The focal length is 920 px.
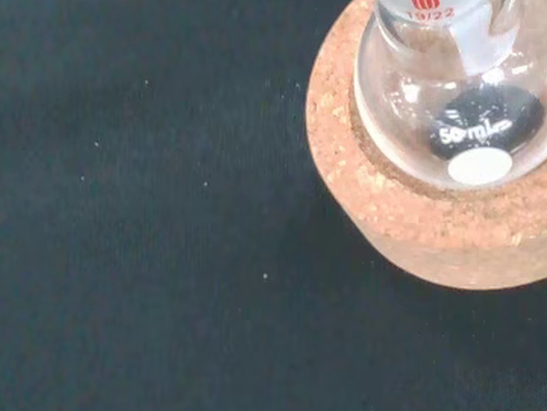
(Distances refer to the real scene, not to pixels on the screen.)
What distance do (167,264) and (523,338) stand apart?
0.096 metres

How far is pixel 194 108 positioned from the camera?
26.6 cm

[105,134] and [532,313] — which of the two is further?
[105,134]

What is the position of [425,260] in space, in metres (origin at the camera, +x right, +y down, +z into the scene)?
(0.034, 0.012, 0.205)

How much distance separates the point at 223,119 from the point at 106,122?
0.038 metres

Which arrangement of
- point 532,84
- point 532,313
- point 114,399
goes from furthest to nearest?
point 114,399 > point 532,313 > point 532,84

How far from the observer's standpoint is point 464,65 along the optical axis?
0.596 ft

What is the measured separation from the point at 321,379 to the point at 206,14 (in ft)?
0.383

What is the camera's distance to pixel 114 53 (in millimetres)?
284

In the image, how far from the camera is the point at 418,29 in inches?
6.77

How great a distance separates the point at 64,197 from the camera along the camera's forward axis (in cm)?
27.1

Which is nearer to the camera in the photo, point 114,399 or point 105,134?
point 114,399

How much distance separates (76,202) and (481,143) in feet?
0.413

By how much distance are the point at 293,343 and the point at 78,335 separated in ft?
0.205

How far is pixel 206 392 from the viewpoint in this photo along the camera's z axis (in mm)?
232

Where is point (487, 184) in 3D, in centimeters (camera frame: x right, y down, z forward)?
(4.5, -0.4, 19.3)

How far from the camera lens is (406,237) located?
0.197m

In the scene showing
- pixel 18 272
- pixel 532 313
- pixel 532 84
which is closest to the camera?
pixel 532 84

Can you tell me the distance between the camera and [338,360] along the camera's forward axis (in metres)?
0.223

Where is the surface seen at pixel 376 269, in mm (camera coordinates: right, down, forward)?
(26, 16, 228)

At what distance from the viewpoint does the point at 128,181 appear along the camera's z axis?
10.44 inches

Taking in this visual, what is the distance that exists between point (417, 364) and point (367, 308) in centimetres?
1.9
